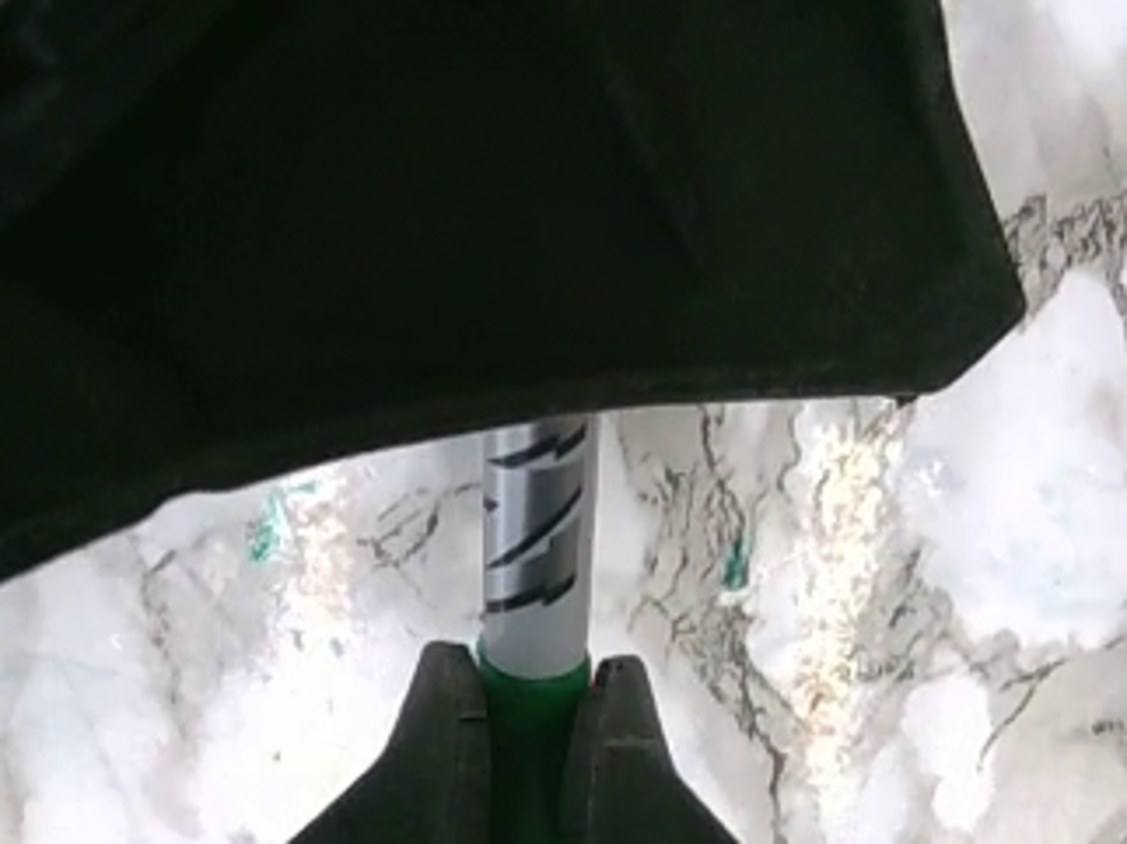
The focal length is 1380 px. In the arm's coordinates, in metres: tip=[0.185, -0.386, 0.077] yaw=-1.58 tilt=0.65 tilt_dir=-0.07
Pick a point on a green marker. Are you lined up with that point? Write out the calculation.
Green marker: pixel (540, 485)
Spot straight below the gripper: (547, 550)
Offset right in the picture ~ 0.000 m
Offset up in the picture ~ 0.027 m
Picture right, in the arm's axes = (cos(yaw), sin(yaw)) = (cos(-1.58), sin(-1.58)) = (-0.009, -1.000)
Picture up, in the arm's axes = (-sin(yaw), cos(yaw)) = (1.000, -0.009)
Move = offset right * picture right + offset up * picture up = 0.000 * (-0.009, -1.000) + 0.027 * (1.000, -0.009) = (0.027, 0.000) m
New position = tip + move = (0.185, -0.386) + (0.027, 0.000) = (0.212, -0.386) m
Distance to move = sqrt(0.027**2 + 0.000**2) = 0.027 m
Lined up (within 0.02 m)? 0.027 >= 0.02, so no
